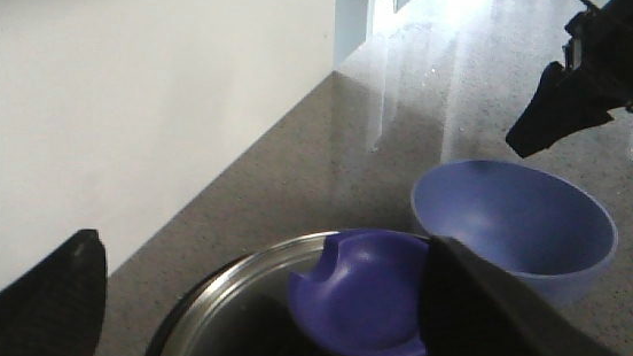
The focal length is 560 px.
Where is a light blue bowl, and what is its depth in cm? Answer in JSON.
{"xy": [517, 215], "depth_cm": 50.0}
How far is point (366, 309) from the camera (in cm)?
20.9
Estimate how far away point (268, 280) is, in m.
0.28
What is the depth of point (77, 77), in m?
0.40
